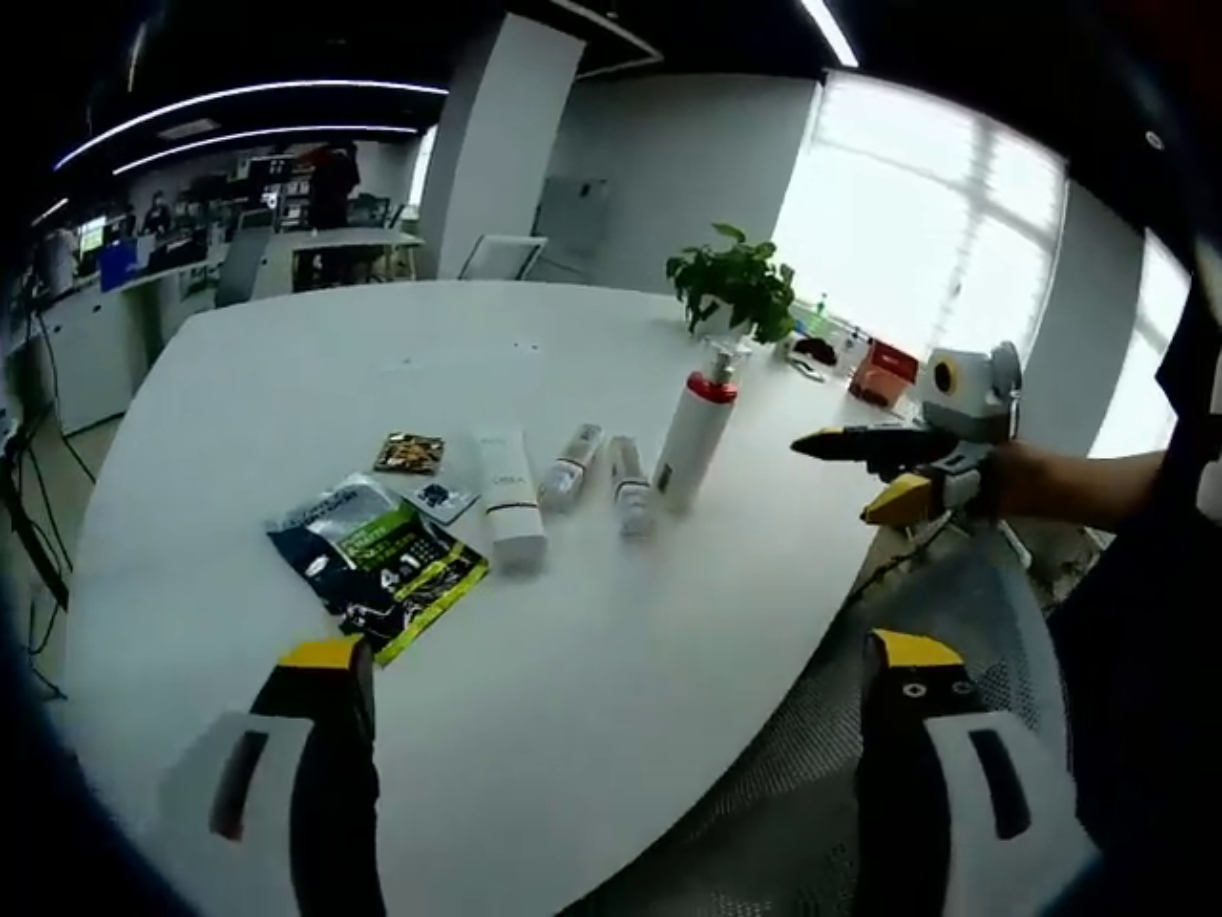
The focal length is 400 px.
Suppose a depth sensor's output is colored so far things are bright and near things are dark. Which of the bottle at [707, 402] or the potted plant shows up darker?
the bottle
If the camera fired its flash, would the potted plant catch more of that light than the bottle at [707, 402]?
no
